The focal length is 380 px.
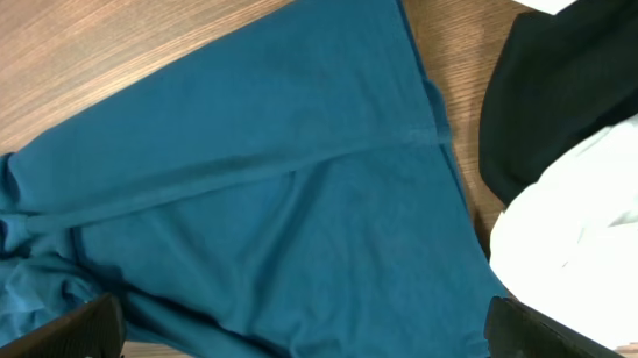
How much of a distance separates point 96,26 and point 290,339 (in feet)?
1.259

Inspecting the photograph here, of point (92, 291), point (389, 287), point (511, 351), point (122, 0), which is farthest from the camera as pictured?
point (92, 291)

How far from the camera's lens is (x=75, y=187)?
0.423 meters

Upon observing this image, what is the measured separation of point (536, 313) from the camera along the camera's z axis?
0.267 ft

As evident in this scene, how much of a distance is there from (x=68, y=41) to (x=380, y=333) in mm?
449

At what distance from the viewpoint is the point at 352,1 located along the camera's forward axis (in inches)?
10.85

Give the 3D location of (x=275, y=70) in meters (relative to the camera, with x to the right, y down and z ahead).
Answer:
(-0.037, -0.092, 0.319)

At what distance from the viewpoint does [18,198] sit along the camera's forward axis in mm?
453

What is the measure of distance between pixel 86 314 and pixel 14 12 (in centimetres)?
52.8

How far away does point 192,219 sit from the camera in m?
0.382

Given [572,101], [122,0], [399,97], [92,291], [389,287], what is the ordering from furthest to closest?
1. [92,291]
2. [122,0]
3. [389,287]
4. [399,97]
5. [572,101]

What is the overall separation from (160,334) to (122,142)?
214mm

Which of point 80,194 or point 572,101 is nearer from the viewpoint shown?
point 572,101

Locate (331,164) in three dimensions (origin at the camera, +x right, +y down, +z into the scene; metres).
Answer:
(0.010, -0.012, 0.321)

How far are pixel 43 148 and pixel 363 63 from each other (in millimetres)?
390

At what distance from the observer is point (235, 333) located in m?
0.381

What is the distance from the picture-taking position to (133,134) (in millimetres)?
391

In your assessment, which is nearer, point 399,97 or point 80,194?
point 399,97

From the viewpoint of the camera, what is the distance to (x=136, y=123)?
388 mm

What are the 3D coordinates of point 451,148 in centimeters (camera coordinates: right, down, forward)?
(10.0, -2.4, 28.8)

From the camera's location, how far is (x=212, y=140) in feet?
1.167

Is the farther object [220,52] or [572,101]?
[220,52]

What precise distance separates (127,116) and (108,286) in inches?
7.76
